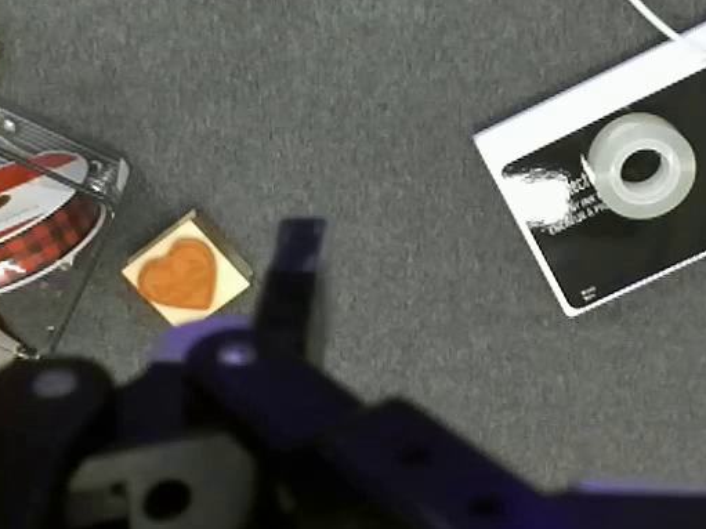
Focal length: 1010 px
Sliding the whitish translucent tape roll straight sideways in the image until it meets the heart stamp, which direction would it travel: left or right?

Left

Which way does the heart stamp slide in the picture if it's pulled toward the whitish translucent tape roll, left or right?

Right

